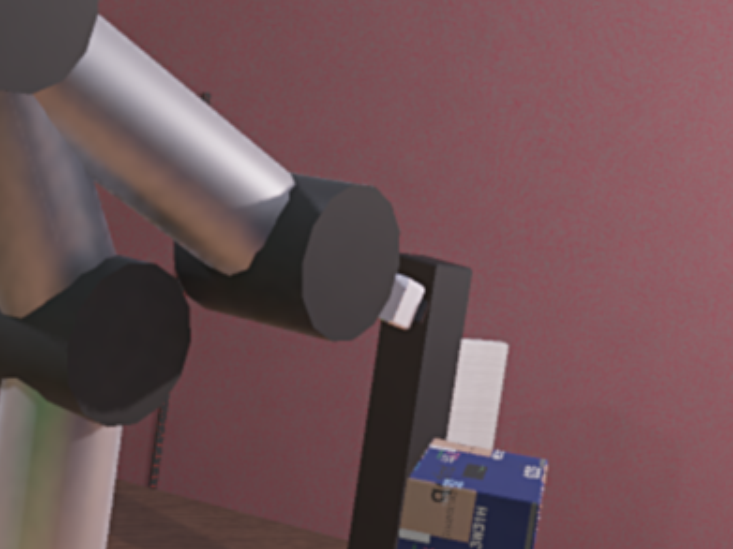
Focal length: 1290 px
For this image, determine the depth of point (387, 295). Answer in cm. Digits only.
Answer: 83.5
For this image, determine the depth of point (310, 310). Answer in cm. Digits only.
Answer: 77.2
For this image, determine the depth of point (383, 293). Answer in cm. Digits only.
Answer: 83.1
